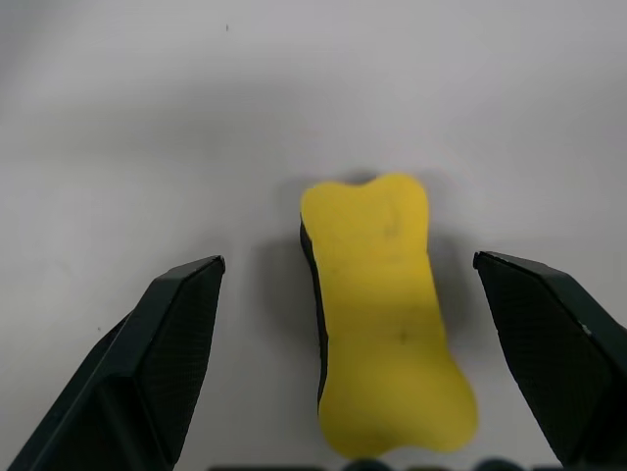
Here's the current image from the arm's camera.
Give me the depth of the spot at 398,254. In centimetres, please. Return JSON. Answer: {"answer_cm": 9.8}
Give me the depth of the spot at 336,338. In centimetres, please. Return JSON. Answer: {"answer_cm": 9.1}
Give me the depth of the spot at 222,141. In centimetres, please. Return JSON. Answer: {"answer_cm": 12.8}
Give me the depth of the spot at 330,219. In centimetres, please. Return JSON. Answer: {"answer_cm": 10.1}
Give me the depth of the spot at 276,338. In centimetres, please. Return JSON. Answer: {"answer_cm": 10.7}
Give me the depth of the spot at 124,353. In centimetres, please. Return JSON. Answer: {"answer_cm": 6.1}
